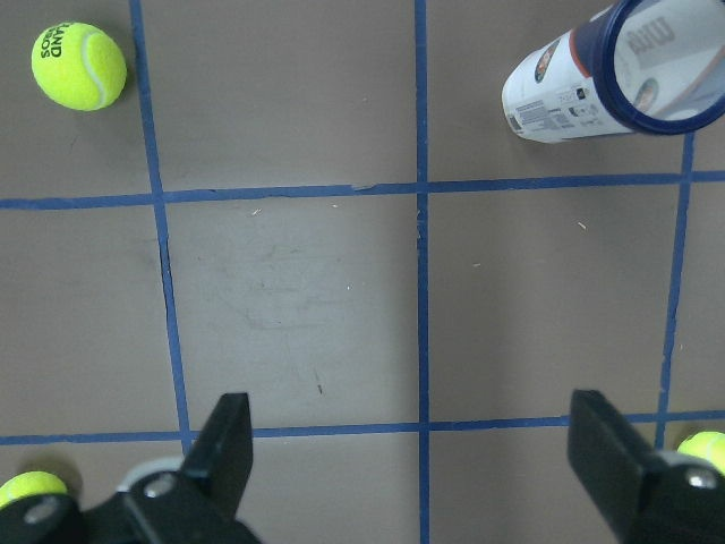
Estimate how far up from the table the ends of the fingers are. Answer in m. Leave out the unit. 0.337
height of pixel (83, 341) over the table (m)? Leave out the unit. 0.000
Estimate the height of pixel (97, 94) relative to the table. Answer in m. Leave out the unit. 0.047
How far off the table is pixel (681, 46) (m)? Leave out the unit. 0.164
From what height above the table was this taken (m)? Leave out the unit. 0.483
